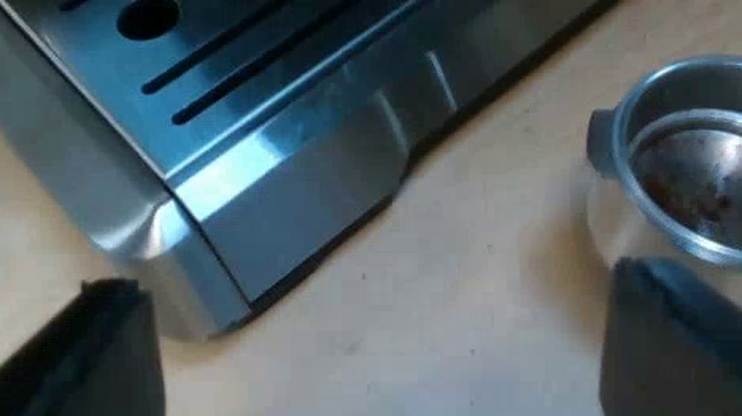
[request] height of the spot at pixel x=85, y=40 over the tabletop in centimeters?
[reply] 5.7 cm
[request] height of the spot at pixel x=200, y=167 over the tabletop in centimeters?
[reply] 5.7 cm
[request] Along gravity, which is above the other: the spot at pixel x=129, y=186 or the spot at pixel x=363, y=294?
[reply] the spot at pixel x=129, y=186
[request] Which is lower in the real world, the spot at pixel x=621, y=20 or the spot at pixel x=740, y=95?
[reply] the spot at pixel x=621, y=20
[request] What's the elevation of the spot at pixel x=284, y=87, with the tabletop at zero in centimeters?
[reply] 5.7 cm
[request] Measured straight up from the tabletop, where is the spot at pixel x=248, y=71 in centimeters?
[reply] 5.6 cm
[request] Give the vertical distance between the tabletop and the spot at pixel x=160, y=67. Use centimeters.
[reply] 5.8 cm
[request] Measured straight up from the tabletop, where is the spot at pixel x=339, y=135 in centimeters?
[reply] 4.9 cm
